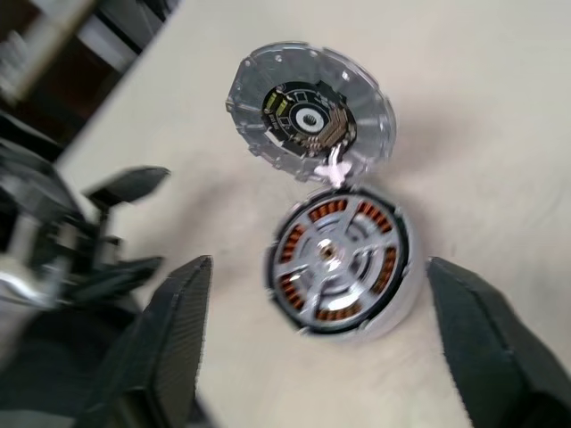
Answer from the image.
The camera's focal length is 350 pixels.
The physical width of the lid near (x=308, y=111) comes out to 89 millimeters.
